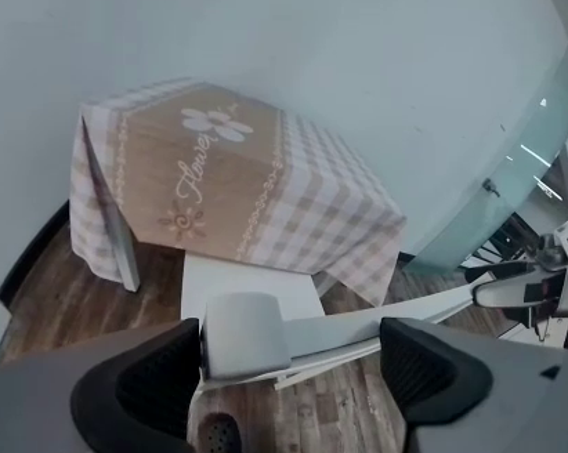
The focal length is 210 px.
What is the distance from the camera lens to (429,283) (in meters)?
1.720

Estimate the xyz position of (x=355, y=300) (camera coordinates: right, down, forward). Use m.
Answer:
(0.451, 0.473, 1.244)

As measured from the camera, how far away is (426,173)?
1.177 meters

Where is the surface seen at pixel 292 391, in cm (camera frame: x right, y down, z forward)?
(2.7, 68.5, 73.9)

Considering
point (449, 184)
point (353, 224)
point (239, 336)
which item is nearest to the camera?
point (239, 336)

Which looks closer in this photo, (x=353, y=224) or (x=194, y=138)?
(x=194, y=138)

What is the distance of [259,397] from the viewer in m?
0.684

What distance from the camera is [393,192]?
4.159 feet

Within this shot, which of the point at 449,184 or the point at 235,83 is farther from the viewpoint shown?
the point at 449,184

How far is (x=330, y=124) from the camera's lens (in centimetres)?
96.4

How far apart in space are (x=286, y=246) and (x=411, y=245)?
1.575 meters

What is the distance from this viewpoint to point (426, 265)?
170.7cm

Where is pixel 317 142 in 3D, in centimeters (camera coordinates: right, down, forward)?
(10.6, -27.1, 64.1)

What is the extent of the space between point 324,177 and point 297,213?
0.099 meters

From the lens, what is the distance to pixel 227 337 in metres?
0.070

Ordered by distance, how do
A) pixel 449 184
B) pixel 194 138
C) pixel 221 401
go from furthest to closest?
pixel 449 184
pixel 221 401
pixel 194 138

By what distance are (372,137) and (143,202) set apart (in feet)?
3.523

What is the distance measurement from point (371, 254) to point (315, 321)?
21.48 inches

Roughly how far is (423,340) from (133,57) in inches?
49.10

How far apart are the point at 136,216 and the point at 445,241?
2.013m

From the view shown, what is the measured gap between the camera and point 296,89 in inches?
33.13

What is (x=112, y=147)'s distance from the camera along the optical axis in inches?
13.32

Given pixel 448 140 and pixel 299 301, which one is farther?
pixel 448 140
